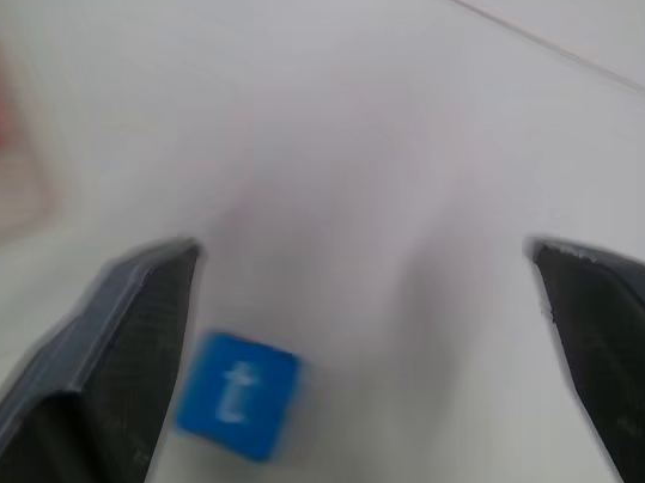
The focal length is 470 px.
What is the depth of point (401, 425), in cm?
13.6
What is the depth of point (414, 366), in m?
0.146
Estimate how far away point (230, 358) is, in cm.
13.0
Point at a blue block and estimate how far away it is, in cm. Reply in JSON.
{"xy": [238, 393], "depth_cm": 12.6}
